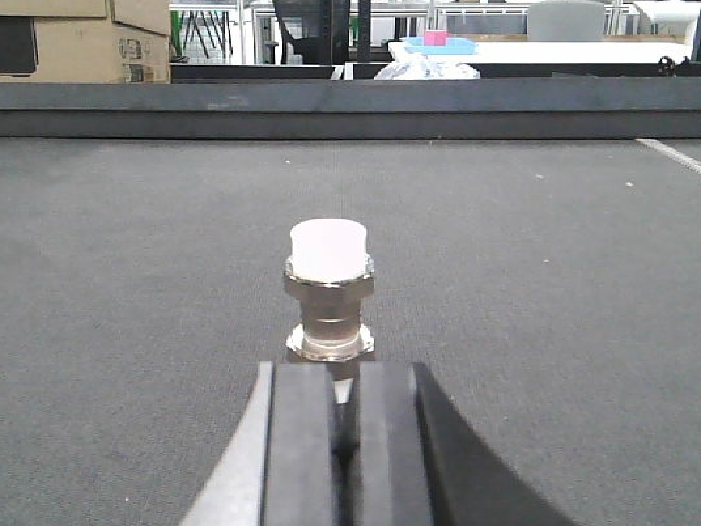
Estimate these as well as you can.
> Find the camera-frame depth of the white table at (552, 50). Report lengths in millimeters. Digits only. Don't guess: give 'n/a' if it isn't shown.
2226
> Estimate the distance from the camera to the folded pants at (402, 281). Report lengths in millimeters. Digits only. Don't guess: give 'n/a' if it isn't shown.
n/a
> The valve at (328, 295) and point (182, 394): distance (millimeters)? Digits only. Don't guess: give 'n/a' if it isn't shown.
111
